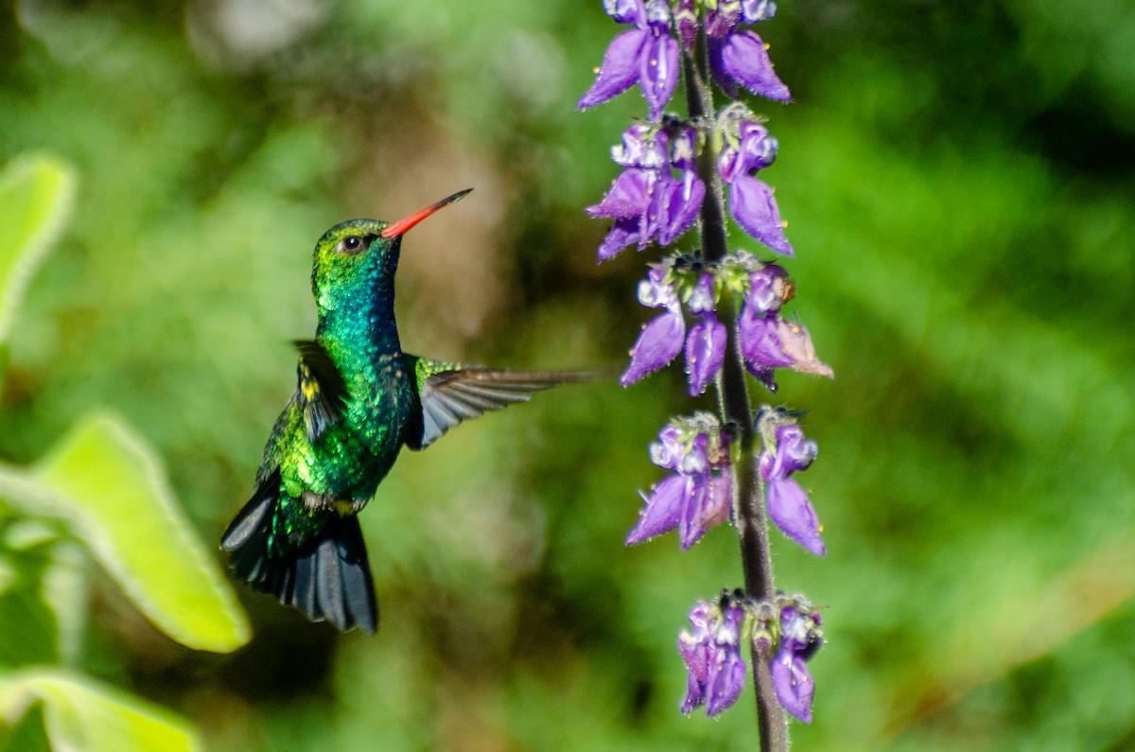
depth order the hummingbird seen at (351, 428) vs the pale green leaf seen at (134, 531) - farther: the hummingbird
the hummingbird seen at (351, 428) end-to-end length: 9.5 cm
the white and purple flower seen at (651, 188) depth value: 32.2 cm
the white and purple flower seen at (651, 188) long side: 2.6 cm
